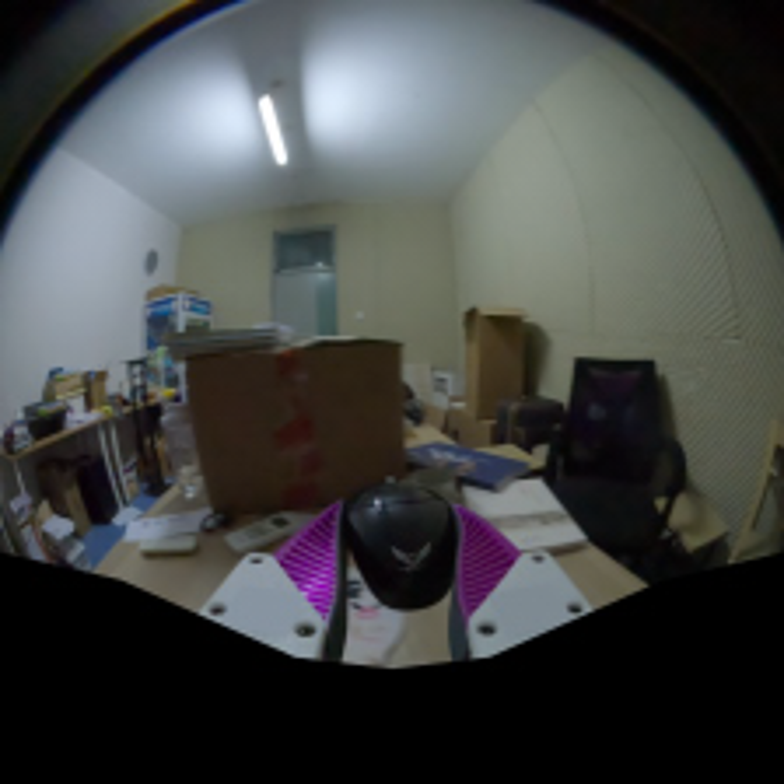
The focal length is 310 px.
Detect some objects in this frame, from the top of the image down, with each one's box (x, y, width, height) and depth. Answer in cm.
brown cardboard box: [466, 308, 59, 112]; 211.6 cm
brown cardboard box: [186, 340, 220, 174]; 55.2 cm
black office chair: [546, 357, 140, 224]; 106.9 cm
black bag: [494, 396, 70, 56]; 173.8 cm
clear plastic bottle: [161, 402, 42, 95]; 55.8 cm
brown cardboard box: [444, 410, 50, 38]; 242.8 cm
blue book: [406, 444, 122, 46]; 64.1 cm
white paper stack: [462, 480, 126, 73]; 46.5 cm
white remote control: [224, 511, 91, 42]; 46.8 cm

